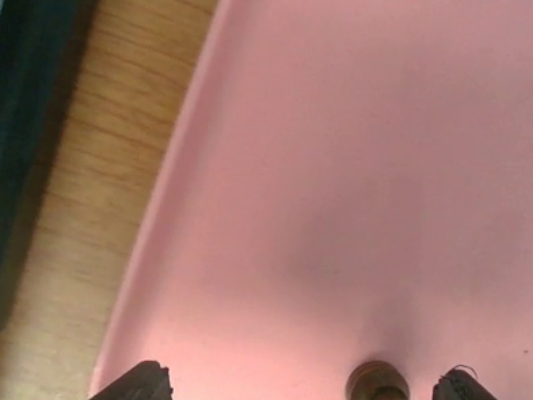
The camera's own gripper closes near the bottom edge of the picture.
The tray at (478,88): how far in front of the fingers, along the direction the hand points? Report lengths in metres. approx. 0.073 metres
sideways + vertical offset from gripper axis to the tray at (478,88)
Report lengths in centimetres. right 4.5 centimetres, up 3.9 centimetres
